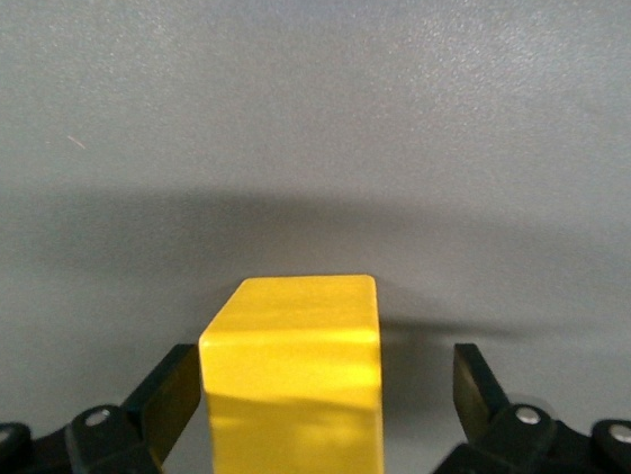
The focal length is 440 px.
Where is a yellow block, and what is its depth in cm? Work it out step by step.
Location: (291, 347)
Opposite edges: (203, 378), (381, 374)
Size in the image = √((381 - 203)² + (378 - 374)²) = 178 px
Real size ≈ 4.6 cm
Depth = focal length · real size / size in the image = 440 · 4.6 / 178 = 11.4 cm
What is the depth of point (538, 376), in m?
0.17
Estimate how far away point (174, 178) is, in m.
0.16
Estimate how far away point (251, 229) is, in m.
0.16
